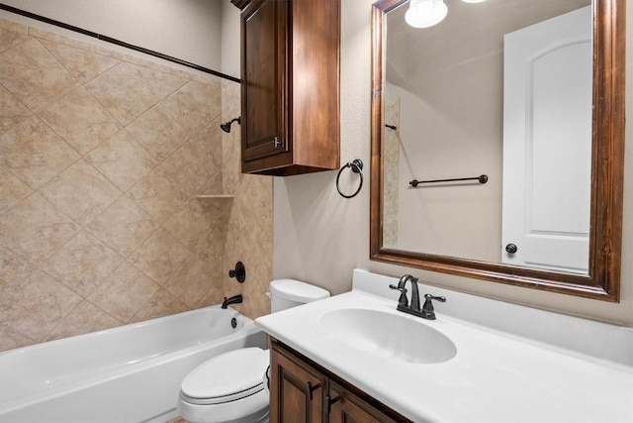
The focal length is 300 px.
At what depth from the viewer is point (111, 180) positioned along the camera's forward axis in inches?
78.7

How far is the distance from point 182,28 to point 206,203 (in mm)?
1352

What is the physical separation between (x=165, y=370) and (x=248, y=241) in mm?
918

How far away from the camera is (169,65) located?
2.22 m

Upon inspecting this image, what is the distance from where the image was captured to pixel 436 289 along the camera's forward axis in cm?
105

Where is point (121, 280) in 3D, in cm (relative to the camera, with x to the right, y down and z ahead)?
(-135, 48, 205)

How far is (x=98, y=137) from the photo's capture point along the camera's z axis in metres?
1.95

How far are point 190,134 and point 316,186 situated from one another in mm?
1319

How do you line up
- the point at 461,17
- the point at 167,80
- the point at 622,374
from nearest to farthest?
the point at 622,374 → the point at 461,17 → the point at 167,80

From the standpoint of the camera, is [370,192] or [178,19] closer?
[370,192]

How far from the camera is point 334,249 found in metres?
1.47

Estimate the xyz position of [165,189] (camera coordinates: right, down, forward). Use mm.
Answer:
(-1121, -162, 2215)

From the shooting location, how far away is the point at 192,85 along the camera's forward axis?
2328 mm

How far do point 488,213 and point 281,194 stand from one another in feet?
3.77

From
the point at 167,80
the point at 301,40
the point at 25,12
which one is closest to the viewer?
the point at 301,40

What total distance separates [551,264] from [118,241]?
2.35 meters

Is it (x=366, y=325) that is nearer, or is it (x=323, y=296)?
(x=366, y=325)

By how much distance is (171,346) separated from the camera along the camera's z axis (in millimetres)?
2205

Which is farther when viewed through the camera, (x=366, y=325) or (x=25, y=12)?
(x=25, y=12)

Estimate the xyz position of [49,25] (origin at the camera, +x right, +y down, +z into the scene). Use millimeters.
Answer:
(-1584, -1105, 1771)

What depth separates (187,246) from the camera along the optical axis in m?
2.33

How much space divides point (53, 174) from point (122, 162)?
37 centimetres

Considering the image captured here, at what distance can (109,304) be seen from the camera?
201cm
